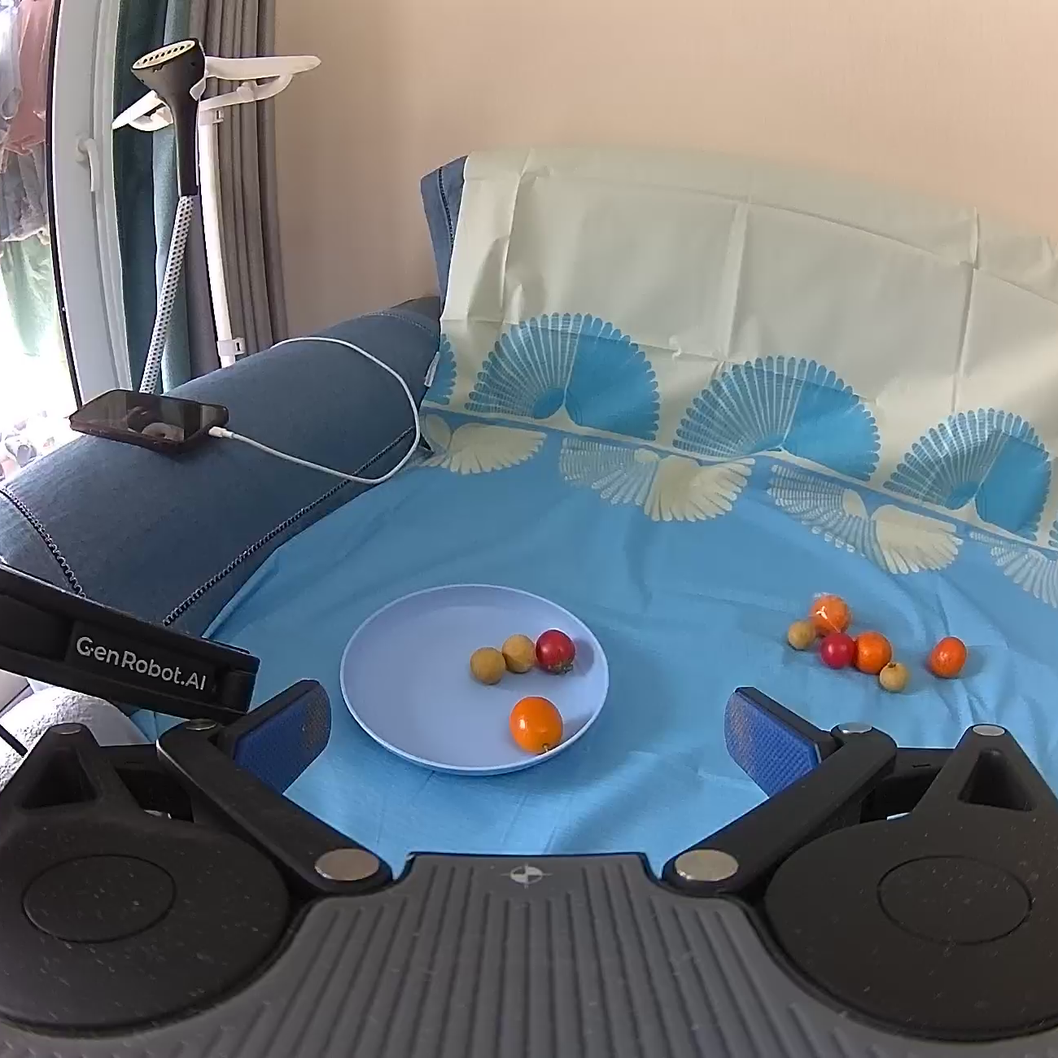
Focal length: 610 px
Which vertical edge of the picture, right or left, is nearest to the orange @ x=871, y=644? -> right
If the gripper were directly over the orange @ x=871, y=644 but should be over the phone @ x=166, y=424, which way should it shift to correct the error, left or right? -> left
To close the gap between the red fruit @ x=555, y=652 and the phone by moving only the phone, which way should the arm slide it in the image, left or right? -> right
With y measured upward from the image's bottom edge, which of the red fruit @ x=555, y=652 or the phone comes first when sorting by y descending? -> the phone
